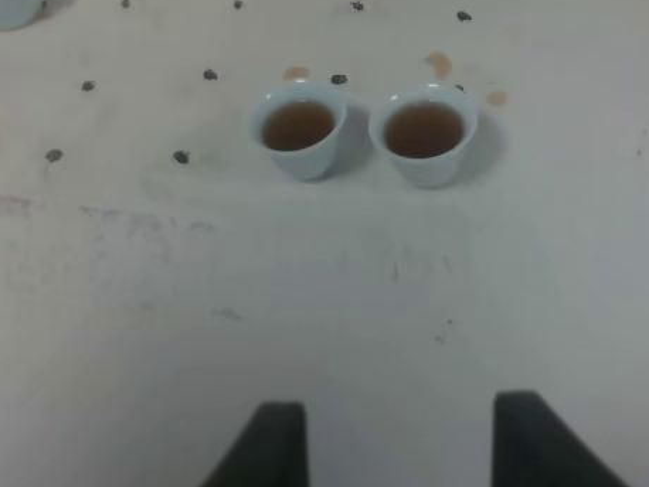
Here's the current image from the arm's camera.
What is the distance between the camera and the spot at pixel column 590, row 244? Use cm. No need to be exact. Close to 43 cm.
Could you figure out which of the spot at pixel column 459, row 187 and the spot at pixel column 75, row 150 is farther away? The spot at pixel column 75, row 150 is the farther one.
please estimate depth for the spot at pixel column 199, row 215
Use cm. No need to be exact. Roughly 49 cm.
Compute the depth of the spot at pixel column 393, row 77 in camera coordinates. Use cm. No need to be exact. About 53 cm.
Which is farther from the spot the photo was taken from, the spot at pixel column 537, row 278 or the spot at pixel column 111, row 215? The spot at pixel column 111, row 215 is the farther one.
